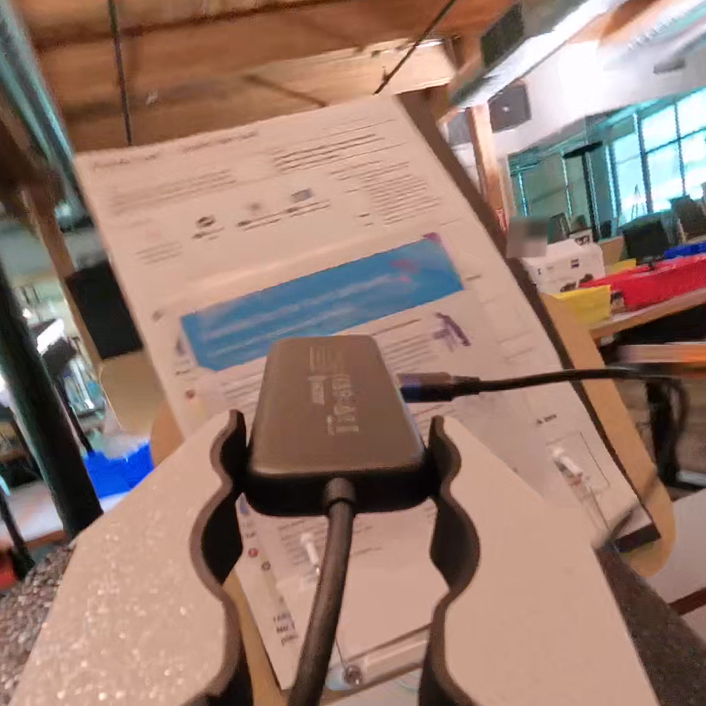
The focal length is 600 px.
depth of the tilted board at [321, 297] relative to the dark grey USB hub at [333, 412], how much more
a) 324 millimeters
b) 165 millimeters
a) 324 millimeters
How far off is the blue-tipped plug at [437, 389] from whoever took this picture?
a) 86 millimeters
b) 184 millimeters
b) 184 millimeters
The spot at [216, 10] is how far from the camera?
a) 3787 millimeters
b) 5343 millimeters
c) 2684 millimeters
b) 5343 millimeters
